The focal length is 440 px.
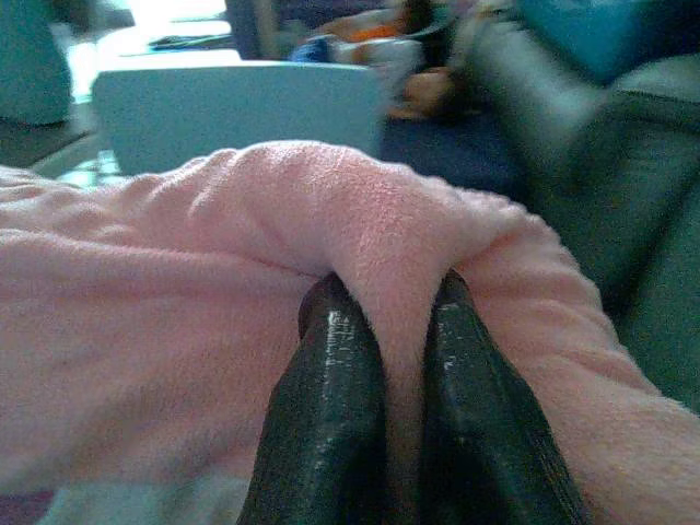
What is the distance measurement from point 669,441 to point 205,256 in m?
0.10

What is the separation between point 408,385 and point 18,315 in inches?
3.78

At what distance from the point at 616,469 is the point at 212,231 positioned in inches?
3.77

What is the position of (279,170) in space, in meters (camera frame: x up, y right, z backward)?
(0.021, -0.016, -0.103)

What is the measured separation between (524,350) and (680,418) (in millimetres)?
29

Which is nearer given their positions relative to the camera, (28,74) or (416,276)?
(416,276)

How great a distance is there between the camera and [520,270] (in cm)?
11.6

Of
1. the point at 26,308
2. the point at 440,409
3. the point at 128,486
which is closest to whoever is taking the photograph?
the point at 440,409

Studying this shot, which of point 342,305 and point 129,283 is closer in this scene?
point 342,305

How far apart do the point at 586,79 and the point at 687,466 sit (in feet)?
3.39

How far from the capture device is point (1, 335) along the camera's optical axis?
0.10m

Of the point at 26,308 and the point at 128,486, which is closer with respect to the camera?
the point at 128,486

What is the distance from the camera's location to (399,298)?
68mm

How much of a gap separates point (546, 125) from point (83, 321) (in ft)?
3.33

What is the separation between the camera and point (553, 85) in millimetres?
954

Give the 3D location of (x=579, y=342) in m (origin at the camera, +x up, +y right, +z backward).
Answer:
(-0.019, 0.052, -0.100)

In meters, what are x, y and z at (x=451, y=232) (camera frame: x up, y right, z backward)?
(0.005, 0.019, -0.082)

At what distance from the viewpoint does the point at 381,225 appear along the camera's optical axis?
75 mm

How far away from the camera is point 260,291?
10.4 centimetres

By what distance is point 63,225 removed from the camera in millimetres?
125

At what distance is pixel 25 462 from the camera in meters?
0.09

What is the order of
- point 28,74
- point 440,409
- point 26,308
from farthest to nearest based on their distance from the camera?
point 28,74 > point 26,308 > point 440,409

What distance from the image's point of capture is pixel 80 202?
13.5 cm
